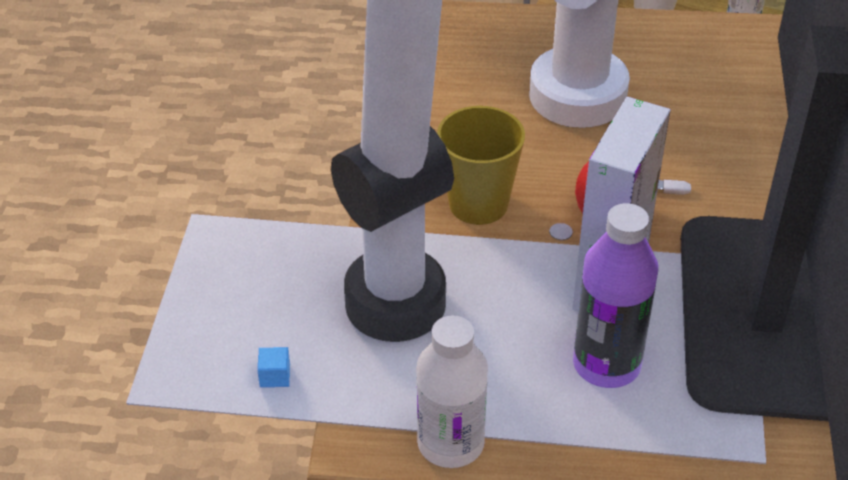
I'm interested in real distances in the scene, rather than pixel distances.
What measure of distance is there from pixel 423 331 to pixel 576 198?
19.7cm

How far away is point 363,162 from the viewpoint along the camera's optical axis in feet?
3.278

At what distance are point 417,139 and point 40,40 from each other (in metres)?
1.655

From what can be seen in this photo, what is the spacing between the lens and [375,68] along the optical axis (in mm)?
927

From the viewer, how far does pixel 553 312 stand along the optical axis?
3.742 ft

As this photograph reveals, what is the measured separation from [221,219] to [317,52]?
1244 millimetres

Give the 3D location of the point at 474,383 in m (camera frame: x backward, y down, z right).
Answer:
(-0.967, 0.104, 0.036)

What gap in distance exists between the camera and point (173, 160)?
7.275 feet

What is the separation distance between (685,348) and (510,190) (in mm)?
217

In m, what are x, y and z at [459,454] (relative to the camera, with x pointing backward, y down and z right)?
(-1.016, 0.163, 0.027)

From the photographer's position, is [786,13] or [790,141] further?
[786,13]

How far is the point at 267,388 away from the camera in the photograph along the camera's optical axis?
108.3 centimetres

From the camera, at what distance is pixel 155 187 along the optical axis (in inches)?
85.47

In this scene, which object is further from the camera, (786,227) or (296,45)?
(296,45)

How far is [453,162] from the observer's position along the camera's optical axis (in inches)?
45.82

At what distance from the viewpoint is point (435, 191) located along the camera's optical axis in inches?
40.57

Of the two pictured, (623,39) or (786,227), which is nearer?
(786,227)

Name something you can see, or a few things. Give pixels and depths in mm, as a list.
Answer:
- plug (674, 187): 1242 mm
- coin (561, 231): 1210 mm
